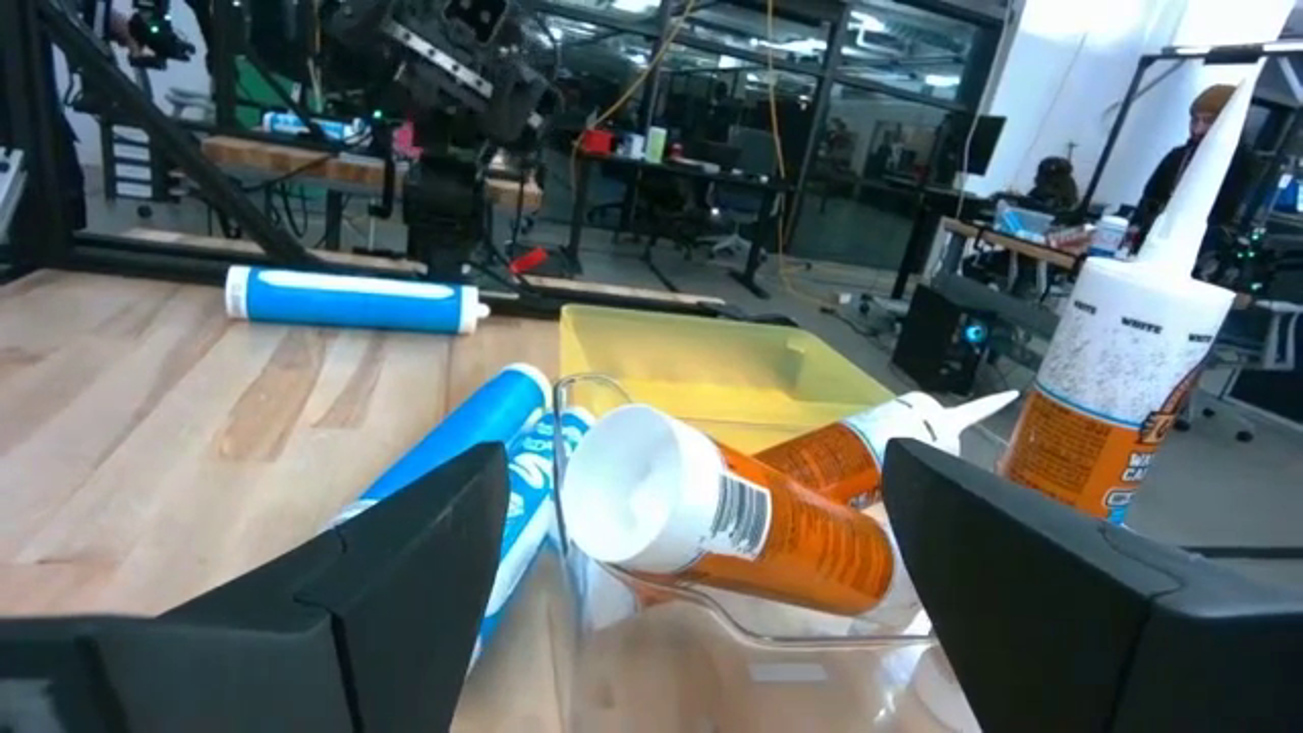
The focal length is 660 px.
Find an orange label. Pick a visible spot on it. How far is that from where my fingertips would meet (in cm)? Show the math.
Where the fingertips would meet: pixel (711, 471), depth ≈ 10.9 cm
Orange label: pixel (817, 560), depth ≈ 22.8 cm
Ahead = object depth - fingertip depth = 22.8 - 10.9 = 11.9 cm
Right of the fingertips ≈ 4.8 cm
Down from the fingertips ≈ 5.1 cm
Straight-line distance = sqrt(ahead^2 + right^2 + down^2) = sqrt(11.9^2 + 4.8^2 + 5.1^2) = 13.8 cm
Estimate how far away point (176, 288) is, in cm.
63.2
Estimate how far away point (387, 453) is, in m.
0.430
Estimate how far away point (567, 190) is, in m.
4.448
